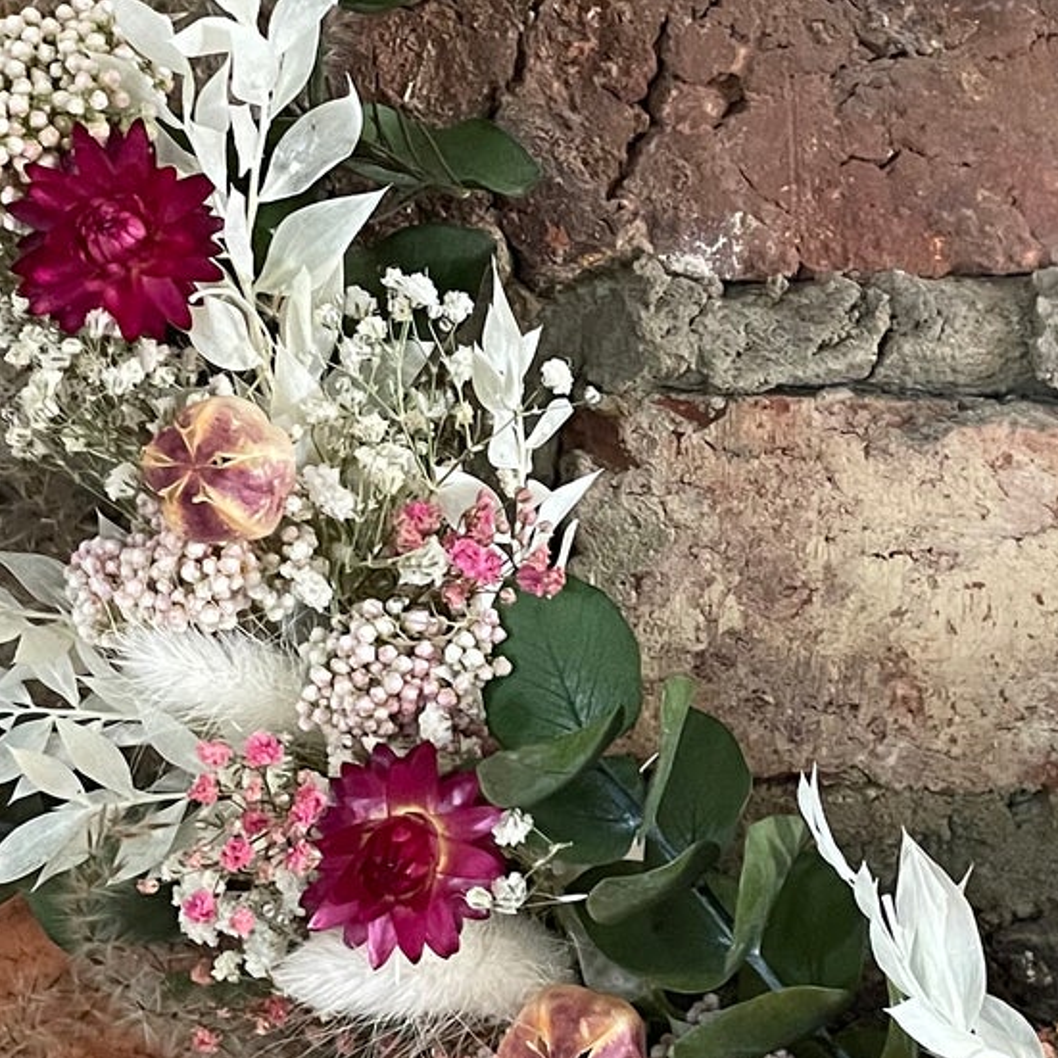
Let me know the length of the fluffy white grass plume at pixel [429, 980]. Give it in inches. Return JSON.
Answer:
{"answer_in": 2.7}
